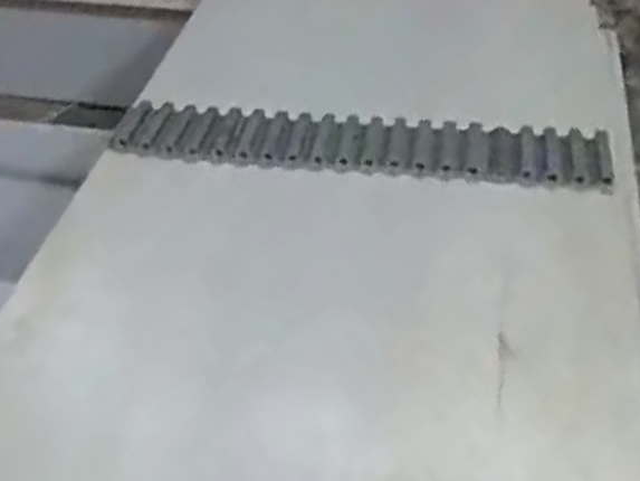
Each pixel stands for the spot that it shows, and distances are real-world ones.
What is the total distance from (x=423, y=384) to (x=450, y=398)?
38mm

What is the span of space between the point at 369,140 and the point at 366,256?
0.930 ft

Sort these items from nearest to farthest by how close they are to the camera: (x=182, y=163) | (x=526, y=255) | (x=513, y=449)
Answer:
1. (x=513, y=449)
2. (x=526, y=255)
3. (x=182, y=163)

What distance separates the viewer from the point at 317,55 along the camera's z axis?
6.067 feet

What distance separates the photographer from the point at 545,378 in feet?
3.517

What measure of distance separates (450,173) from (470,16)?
2.015ft

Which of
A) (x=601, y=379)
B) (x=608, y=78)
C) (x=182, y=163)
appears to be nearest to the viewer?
(x=601, y=379)

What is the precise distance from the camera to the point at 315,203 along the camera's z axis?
4.331 feet

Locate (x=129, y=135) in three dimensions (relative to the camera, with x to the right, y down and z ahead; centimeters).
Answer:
(-31.6, -17.3, 145.4)

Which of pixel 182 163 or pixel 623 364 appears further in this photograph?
pixel 182 163

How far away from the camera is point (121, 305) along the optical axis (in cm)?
114.0

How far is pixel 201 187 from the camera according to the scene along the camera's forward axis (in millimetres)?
1349

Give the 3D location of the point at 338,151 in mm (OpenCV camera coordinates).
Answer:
(30, -142, 1412)

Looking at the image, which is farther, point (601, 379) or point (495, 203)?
point (495, 203)

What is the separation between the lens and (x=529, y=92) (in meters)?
1.796

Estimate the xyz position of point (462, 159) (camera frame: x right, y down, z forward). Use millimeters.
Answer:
(226, -128, 1398)

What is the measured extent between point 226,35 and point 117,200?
64.5cm

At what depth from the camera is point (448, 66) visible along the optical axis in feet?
6.043

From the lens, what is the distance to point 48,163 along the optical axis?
1.960 metres

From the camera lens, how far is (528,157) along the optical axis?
4.521 ft

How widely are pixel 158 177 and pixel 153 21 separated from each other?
1.209 metres

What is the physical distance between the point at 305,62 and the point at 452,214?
27.42 inches
